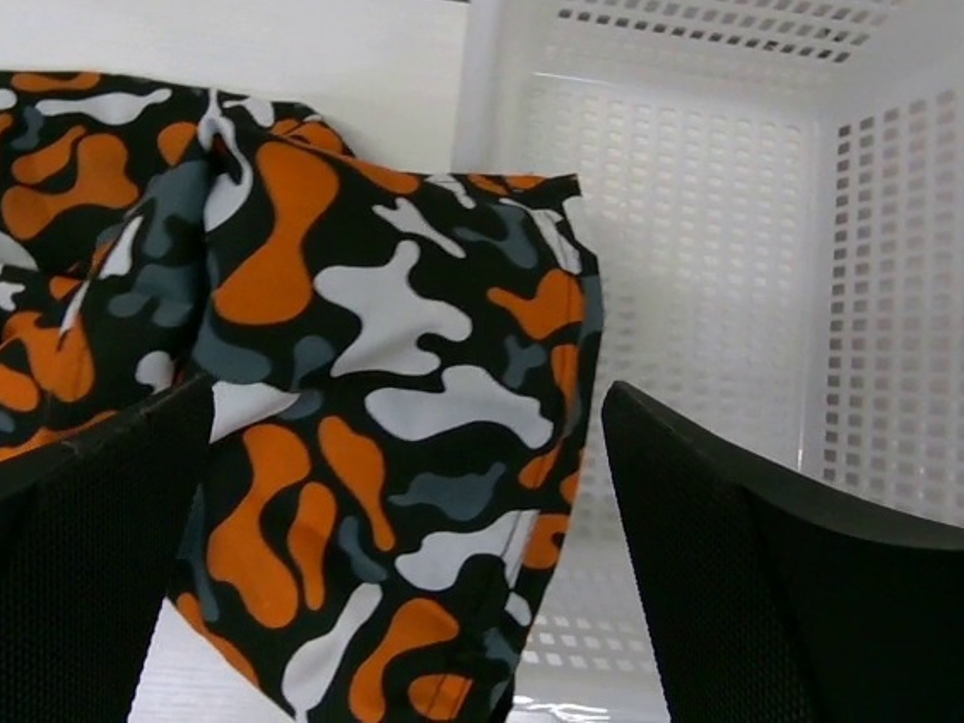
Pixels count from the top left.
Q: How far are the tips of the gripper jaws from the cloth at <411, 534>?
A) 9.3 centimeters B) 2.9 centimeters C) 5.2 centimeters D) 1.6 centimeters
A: A)
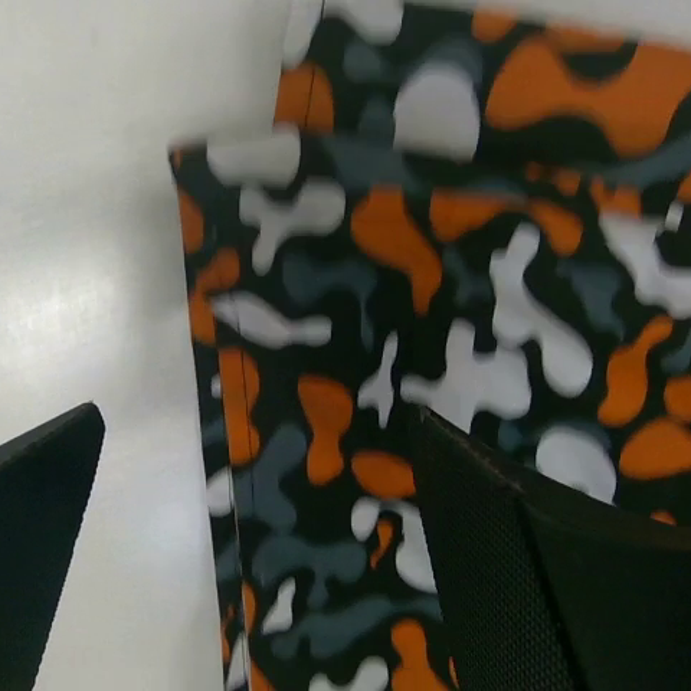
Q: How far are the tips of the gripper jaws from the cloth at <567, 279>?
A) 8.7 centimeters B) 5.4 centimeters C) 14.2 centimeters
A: C)
